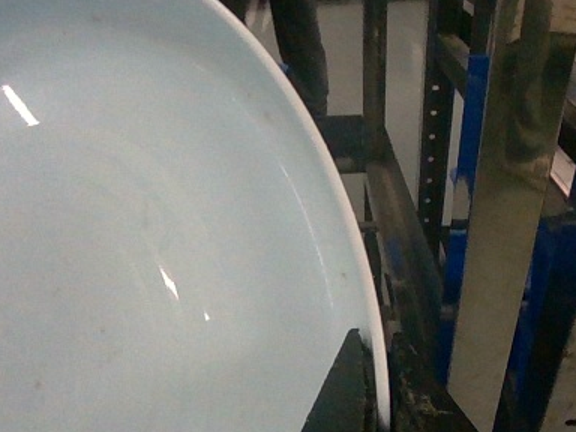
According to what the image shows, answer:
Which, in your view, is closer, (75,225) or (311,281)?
(311,281)

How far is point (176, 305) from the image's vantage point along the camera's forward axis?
0.124 meters

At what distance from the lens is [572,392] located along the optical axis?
43.6 centimetres

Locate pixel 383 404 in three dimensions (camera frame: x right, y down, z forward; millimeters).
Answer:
(14, 27, 85)

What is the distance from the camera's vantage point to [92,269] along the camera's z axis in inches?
5.26

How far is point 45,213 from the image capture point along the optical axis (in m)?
0.140

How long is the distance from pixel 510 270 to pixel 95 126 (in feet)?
0.846

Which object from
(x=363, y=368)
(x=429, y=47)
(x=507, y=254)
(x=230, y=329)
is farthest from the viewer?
(x=429, y=47)

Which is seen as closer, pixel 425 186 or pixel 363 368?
pixel 363 368

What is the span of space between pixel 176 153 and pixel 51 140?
0.117 feet

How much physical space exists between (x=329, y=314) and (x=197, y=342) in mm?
35

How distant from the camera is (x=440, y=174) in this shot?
3.463ft

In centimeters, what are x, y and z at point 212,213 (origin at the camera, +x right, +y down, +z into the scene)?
(-1.5, 0.0, 11.9)

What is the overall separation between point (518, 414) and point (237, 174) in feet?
1.585

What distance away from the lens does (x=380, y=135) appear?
1024mm

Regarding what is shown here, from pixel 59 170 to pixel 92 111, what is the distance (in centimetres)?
1.6

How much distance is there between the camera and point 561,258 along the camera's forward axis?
398 mm

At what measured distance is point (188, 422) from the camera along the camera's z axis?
12.0 cm

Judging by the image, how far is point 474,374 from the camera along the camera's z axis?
376mm

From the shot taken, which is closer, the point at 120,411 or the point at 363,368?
the point at 363,368

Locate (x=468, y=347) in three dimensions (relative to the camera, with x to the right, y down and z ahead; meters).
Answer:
(0.110, 0.080, 0.362)

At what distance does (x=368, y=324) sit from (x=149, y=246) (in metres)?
0.057

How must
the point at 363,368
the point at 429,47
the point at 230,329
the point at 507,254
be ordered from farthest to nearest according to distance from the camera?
the point at 429,47 > the point at 507,254 > the point at 230,329 > the point at 363,368
